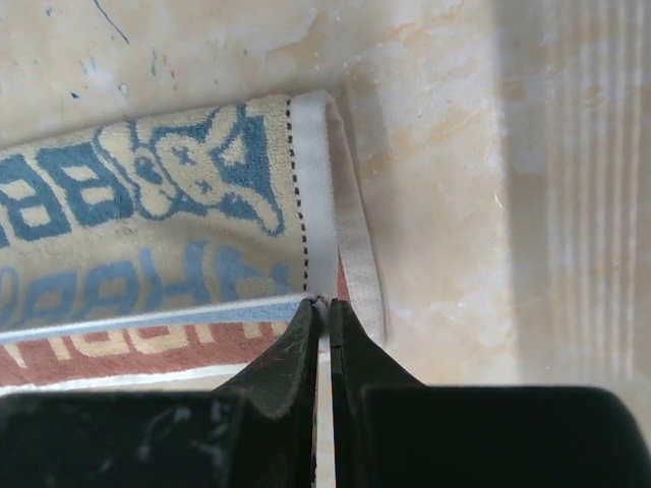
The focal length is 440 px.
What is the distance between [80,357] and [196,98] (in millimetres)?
163

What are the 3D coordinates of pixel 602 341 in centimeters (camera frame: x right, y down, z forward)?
(12.2, 4.3, 18.7)

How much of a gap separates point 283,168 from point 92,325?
0.135 metres

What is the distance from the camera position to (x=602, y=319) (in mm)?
185

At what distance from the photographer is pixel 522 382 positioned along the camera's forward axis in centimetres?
20.1

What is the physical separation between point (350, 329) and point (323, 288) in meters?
0.060

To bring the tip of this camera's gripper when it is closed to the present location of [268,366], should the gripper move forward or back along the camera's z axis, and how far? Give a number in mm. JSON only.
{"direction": "back", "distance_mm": 61}

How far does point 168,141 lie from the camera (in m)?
0.190

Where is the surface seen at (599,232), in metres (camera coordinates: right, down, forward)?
(0.112, -0.005, 0.175)

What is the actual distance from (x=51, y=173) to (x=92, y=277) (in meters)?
0.053

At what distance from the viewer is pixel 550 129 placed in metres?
0.167

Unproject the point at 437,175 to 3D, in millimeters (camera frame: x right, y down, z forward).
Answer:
(47, -29, 182)

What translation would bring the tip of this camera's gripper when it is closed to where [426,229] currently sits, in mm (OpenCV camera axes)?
(42, -28, 41)

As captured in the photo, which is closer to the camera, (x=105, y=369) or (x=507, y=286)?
(x=507, y=286)

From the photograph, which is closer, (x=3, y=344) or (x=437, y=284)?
(x=437, y=284)

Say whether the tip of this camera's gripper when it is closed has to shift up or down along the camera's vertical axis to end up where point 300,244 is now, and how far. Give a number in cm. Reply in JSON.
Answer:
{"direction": "up", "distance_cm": 2.1}

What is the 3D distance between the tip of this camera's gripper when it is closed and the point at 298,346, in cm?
5.0

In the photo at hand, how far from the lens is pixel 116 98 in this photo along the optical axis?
0.662 ft

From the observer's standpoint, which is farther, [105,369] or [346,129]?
[105,369]

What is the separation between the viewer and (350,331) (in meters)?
0.109

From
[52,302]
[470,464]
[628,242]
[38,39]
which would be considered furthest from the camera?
[52,302]

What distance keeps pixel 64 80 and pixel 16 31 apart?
29 mm

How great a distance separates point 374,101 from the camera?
7.02 inches

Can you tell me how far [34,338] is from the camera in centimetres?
24.6

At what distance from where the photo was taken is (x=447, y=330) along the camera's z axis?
0.660ft

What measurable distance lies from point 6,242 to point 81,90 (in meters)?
0.092

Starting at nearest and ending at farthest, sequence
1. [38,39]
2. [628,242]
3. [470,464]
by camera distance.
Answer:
[470,464] < [628,242] < [38,39]
